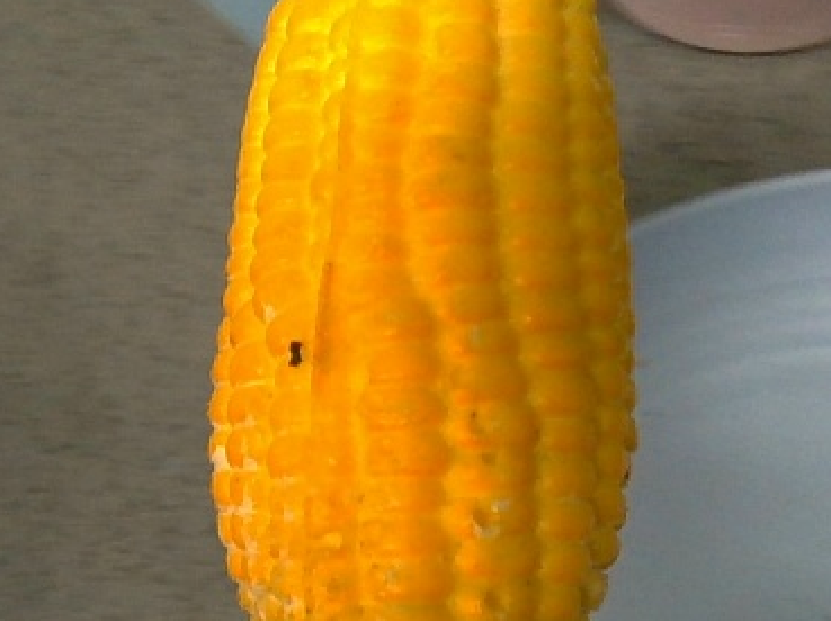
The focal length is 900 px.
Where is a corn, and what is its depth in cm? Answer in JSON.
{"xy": [424, 435], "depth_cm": 7.6}
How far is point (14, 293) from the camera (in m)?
0.33
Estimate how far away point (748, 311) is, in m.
0.20
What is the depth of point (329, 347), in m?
0.08
